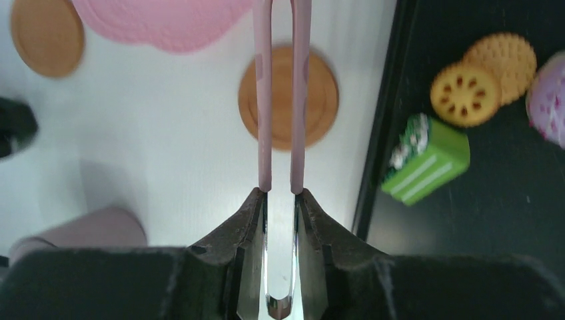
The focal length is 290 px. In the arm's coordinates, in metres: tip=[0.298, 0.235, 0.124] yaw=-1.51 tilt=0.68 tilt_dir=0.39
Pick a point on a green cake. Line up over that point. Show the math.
Green cake: at (426, 161)
Going straight down, the gripper lands at: (315, 147)
Gap right in the picture ~ 0.085 m
Gap up in the picture ~ 0.003 m
Picture right, in the arm's axes = (cos(yaw), sin(yaw)) = (cos(-1.51), sin(-1.51)) = (0.061, -0.998)
Picture up, in the arm's axes = (-sin(yaw), cos(yaw)) = (0.998, 0.061)
Move = gap right * picture right + gap up * picture up = 0.085 * (0.061, -0.998) + 0.003 * (0.998, 0.061) = (0.008, -0.085) m
Goal = tip + move = (0.298, 0.235) + (0.008, -0.085) = (0.306, 0.150) m
Length of the move = sqrt(0.008**2 + (-0.085)**2) = 0.085 m
Lined up to begin with (within 0.02 m)? 0.085 >= 0.02, so no
